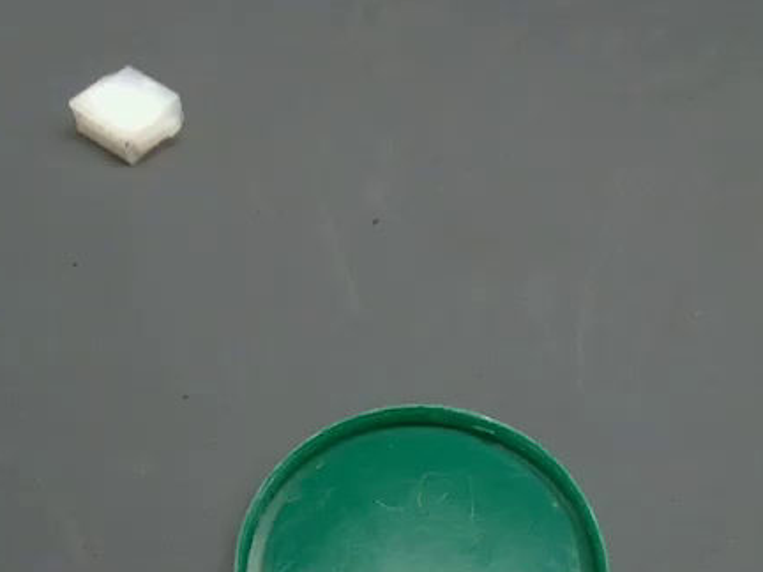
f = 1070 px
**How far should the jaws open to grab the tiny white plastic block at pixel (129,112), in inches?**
Around 1.1 in

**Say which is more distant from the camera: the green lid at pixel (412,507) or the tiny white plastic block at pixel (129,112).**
The tiny white plastic block

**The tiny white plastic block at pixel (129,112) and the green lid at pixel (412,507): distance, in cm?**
Around 15.8 cm

